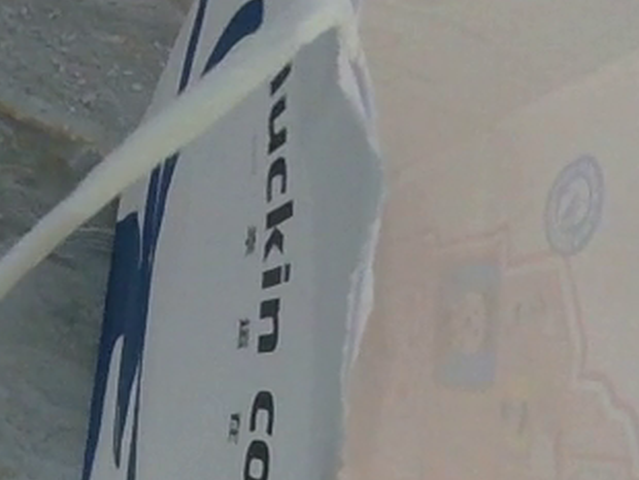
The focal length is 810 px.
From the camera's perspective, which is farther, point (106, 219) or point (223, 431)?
point (106, 219)

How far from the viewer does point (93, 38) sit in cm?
36.0

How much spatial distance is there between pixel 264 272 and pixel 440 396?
0.255 m

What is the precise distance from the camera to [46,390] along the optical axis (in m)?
0.336

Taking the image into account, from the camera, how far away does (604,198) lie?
30.9 centimetres

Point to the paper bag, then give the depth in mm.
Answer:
(256,291), 124 mm

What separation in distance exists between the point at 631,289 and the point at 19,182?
24.8 cm

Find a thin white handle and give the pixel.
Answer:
(50, 240)

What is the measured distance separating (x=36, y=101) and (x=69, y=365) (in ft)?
0.374

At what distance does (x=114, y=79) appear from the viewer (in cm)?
36.3

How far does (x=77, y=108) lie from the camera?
1.160 feet

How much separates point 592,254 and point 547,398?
5.8 centimetres

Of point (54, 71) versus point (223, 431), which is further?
point (54, 71)

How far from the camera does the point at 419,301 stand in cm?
38.1

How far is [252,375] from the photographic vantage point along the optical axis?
0.121m

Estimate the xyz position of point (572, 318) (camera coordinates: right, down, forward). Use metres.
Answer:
(0.097, 0.030, 0.311)

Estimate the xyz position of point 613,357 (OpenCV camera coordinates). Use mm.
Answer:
(106, 43, 293)

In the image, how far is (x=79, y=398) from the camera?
1.120 ft
